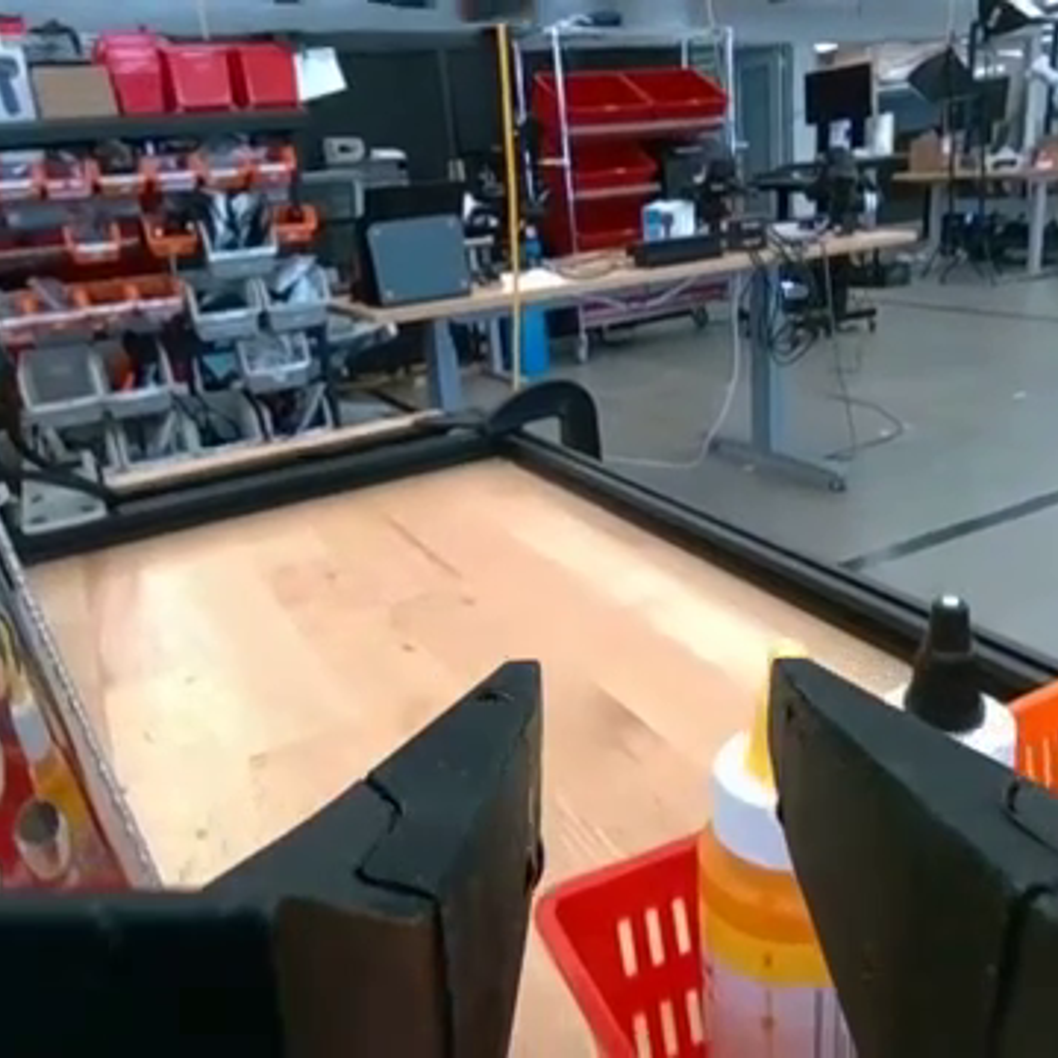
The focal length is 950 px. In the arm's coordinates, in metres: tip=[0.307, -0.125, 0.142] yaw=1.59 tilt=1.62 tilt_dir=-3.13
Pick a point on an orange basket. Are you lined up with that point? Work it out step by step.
Orange basket: pixel (630, 980)
Where the gripper would land, going straight down: below the picture
Error right in the picture ≈ -0.005 m
Error up in the picture ≈ 0.074 m
Picture right, in the arm's axes = (cos(yaw), sin(yaw)) = (cos(1.59), sin(1.59)) = (-0.019, 1.000)
Picture up, in the arm's axes = (-sin(yaw), cos(yaw)) = (-1.000, -0.019)
Move = error right × picture right + error up × picture up = -0.005 × (-0.019, 1.000) + 0.074 × (-1.000, -0.019) = (-0.074, -0.006) m
Goal = tip + move = (0.307, -0.125) + (-0.074, -0.006) = (0.233, -0.131) m
Length of the move = √((-0.074)² + (-0.006)²) = 0.074 m
Lined up (within 0.02 m)? 0.074 ≥ 0.02, so no
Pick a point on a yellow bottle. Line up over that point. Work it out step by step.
Yellow bottle: pixel (774, 1015)
Where the gripper would land, going straight down: below the picture
Error right in the picture ≈ 0.022 m
Error up in the picture ≈ 0.044 m
Picture right, in the arm's axes = (cos(yaw), sin(yaw)) = (cos(1.59), sin(1.59)) = (-0.019, 1.000)
Picture up, in the arm's axes = (-sin(yaw), cos(yaw)) = (-1.000, -0.019)
Move = error right × picture right + error up × picture up = 0.022 × (-0.019, 1.000) + 0.044 × (-1.000, -0.019) = (-0.044, 0.021) m
Goal = tip + move = (0.307, -0.125) + (-0.044, 0.021) = (0.263, -0.104) m
Length of the move = √((-0.044)² + 0.021²) = 0.049 m
Lined up to begin with (within 0.02 m)? 0.049 ≥ 0.02, so no
